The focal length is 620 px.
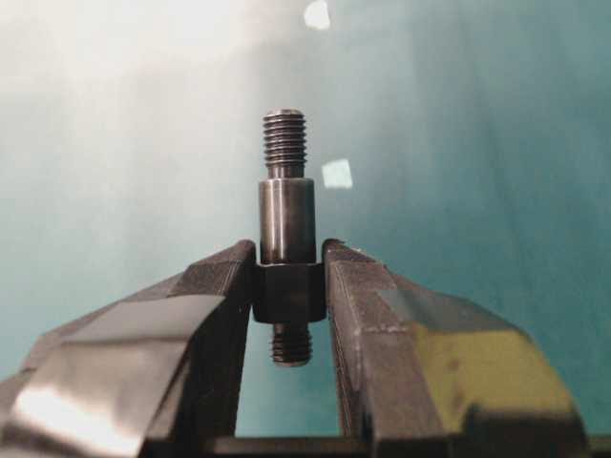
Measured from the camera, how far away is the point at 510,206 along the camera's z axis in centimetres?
24.4

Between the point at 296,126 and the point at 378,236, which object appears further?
the point at 378,236

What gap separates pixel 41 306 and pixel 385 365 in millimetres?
213

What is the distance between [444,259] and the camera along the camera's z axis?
0.237 m

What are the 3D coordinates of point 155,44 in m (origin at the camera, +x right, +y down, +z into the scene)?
(-0.072, -0.095, 0.304)

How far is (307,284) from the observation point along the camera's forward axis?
15.4 cm

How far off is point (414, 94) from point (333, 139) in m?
0.041

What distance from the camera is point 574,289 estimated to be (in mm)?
227

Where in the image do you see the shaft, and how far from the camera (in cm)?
(287, 272), 15.4 cm

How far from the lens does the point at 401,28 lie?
0.288 metres

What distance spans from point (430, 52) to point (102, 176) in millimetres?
157

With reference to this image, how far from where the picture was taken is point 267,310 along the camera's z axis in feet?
0.506

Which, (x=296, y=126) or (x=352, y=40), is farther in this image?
(x=352, y=40)

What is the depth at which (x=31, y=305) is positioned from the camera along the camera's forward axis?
253mm

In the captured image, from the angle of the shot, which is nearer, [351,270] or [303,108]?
[351,270]

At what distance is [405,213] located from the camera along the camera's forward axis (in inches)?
9.80

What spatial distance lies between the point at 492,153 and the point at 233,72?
12.3 centimetres

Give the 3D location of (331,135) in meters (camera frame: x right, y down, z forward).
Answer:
(0.013, -0.045, 0.269)
